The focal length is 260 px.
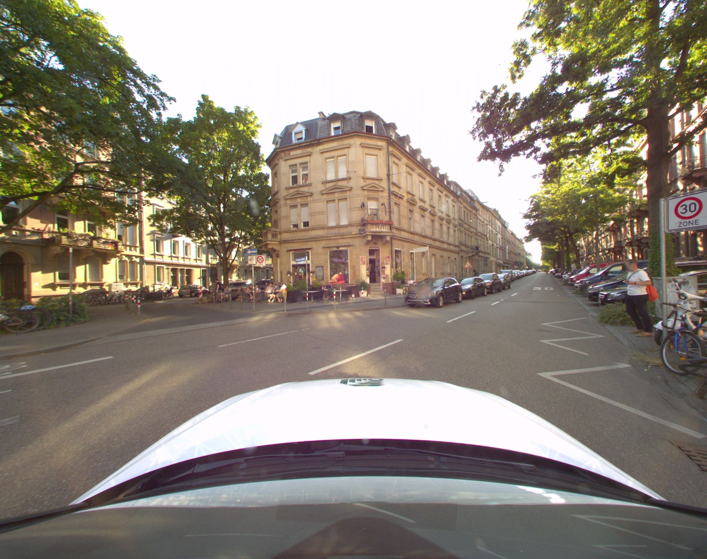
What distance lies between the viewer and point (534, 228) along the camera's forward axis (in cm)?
2835

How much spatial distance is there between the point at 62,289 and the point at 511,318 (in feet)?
99.6

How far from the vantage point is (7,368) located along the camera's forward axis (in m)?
5.46

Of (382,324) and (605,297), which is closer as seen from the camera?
(382,324)

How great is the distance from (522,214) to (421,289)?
76.4 feet

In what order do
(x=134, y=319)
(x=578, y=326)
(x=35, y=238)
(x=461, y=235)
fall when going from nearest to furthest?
(x=578, y=326)
(x=134, y=319)
(x=35, y=238)
(x=461, y=235)

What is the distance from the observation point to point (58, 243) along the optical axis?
1955cm

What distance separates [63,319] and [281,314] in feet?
25.7

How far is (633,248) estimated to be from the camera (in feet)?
119

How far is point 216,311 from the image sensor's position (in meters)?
14.8

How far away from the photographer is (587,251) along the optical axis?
261ft

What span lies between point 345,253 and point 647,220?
36456 mm

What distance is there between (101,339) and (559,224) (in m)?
33.6

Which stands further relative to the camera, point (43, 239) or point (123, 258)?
point (123, 258)

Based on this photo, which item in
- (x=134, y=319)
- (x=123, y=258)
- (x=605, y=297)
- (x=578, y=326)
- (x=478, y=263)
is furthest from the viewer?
(x=478, y=263)

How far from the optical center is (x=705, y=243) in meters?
20.2

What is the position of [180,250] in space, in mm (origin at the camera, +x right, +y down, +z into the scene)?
(-22950, -3538, 34151)

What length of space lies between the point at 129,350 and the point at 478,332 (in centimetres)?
901

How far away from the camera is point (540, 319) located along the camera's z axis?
8779mm

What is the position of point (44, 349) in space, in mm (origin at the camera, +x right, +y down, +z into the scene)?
(-8062, 1803, 6794)

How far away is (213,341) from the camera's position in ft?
23.7

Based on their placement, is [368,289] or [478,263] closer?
[368,289]

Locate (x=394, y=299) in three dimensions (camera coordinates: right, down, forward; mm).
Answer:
(2380, 1393, 17539)
